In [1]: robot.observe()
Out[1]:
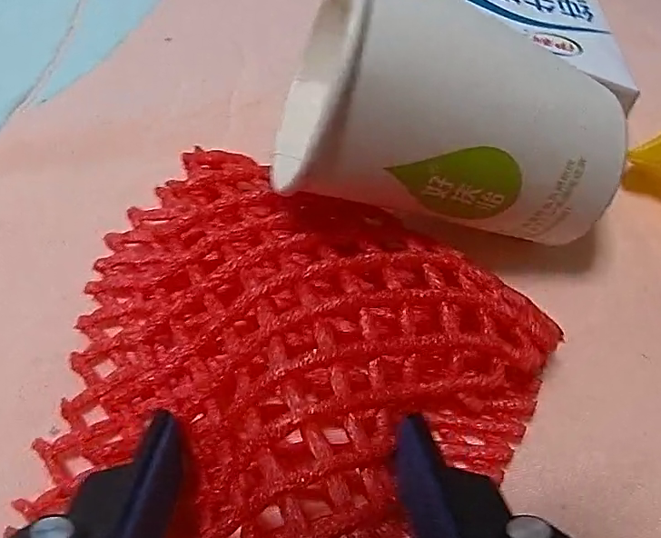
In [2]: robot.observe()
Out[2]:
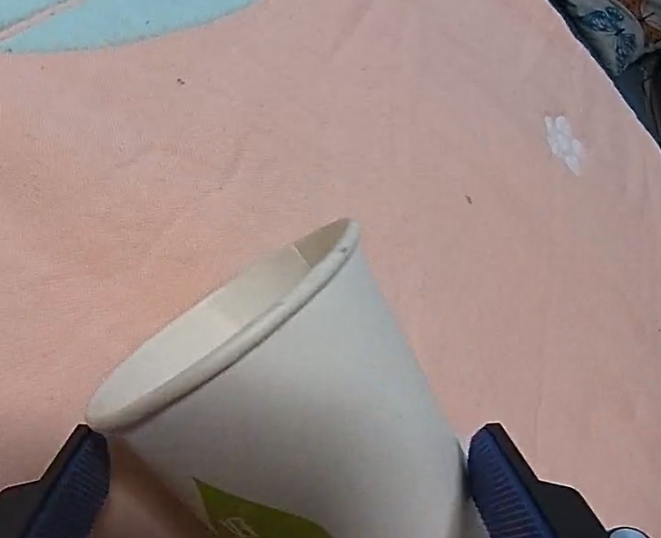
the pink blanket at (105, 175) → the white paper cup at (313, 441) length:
10.2 cm
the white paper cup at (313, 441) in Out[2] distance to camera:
9.2 cm
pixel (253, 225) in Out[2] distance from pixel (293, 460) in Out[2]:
9.4 cm
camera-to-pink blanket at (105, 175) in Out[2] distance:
15.0 cm
